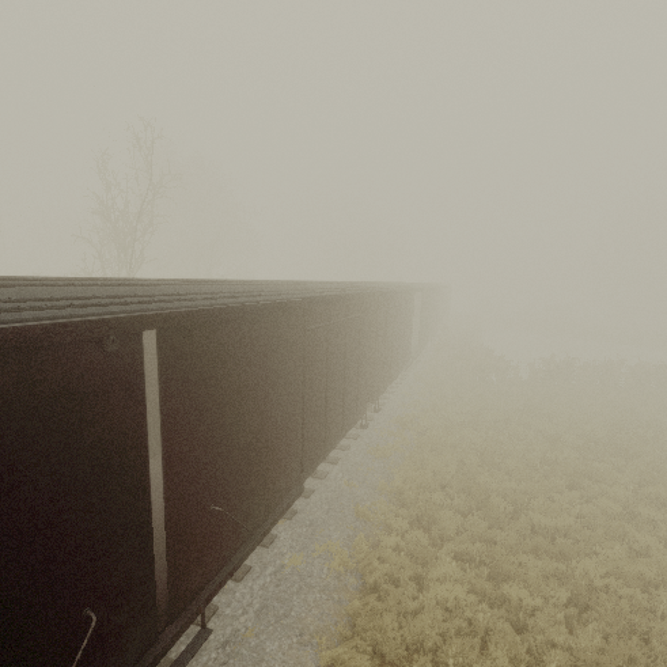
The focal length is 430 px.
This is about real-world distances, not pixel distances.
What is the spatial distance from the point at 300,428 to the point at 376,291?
6736 mm

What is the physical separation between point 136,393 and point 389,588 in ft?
20.4

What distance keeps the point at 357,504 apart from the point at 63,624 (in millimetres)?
7060

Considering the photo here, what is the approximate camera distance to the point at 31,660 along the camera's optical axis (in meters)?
3.13

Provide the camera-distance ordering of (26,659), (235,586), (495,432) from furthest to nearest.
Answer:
1. (495,432)
2. (235,586)
3. (26,659)

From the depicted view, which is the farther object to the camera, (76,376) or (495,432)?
(495,432)

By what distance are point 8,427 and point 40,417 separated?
0.23 m

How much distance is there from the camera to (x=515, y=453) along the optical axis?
14341 mm

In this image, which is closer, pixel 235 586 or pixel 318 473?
pixel 235 586

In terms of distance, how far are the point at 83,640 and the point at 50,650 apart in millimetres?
332

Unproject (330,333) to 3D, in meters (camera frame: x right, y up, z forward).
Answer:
(-0.06, -0.03, 9.46)

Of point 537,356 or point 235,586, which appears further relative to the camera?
point 537,356

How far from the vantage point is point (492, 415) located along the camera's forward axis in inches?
696

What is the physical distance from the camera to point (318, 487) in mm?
10665

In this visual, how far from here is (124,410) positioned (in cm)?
391

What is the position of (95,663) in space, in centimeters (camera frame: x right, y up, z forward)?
(-212, -295, 370)

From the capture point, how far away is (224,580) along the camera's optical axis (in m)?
5.52

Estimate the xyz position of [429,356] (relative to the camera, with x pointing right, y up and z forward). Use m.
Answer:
(6.82, -1.72, 30.61)

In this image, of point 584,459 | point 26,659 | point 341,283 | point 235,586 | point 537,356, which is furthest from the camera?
point 537,356
